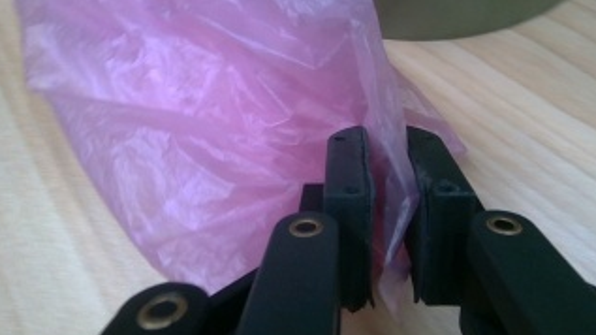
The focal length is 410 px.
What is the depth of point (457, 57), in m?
0.14
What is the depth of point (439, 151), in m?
0.09
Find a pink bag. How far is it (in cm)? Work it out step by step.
Position in the image: (203, 51)
Edge pixels: (47, 97), (422, 97)
Span in pixels = 422 - 47 = 375 px
Real span ≈ 12.0 cm
Distance from the camera = focal length × real span / span in pixels = 410 × 12.0 / 375 = 13.1 cm
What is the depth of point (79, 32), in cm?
15.0
